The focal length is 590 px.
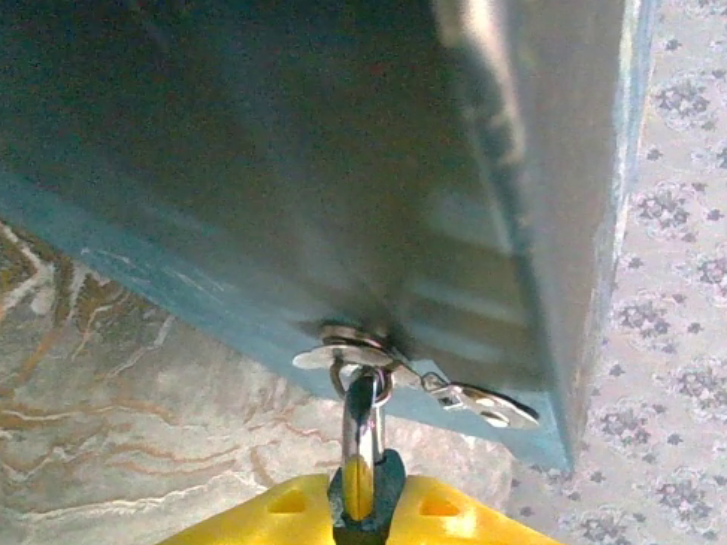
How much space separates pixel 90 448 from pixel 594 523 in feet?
2.105

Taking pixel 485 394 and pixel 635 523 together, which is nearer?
pixel 485 394

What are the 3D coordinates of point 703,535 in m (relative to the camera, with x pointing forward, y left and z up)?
(0.579, -0.341, -0.263)

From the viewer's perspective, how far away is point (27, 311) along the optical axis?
87 millimetres

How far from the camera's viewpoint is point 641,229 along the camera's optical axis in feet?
2.051

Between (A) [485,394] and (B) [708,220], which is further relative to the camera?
(B) [708,220]

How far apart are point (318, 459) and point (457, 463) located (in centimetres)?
20.1

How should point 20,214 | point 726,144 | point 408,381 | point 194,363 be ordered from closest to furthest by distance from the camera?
point 20,214 → point 408,381 → point 194,363 → point 726,144

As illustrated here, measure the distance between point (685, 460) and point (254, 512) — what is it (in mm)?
639

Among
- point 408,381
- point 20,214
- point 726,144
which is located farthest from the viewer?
point 726,144

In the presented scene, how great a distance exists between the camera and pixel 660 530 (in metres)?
0.594

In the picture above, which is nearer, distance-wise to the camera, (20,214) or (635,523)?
(20,214)

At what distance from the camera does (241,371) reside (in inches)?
5.50

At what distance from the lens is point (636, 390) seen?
61.4 cm

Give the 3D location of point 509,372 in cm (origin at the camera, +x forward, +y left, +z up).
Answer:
(8.7, -2.2, -1.5)

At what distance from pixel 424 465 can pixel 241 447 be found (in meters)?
0.172

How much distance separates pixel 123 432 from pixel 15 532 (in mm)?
24

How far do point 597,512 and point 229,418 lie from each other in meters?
0.600

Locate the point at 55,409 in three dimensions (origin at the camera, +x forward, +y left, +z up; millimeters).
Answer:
(94, 51, -23)

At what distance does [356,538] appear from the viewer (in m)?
0.072

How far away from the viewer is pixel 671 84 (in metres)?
0.625

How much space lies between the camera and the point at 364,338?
0.293 ft

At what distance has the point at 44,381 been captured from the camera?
0.300ft
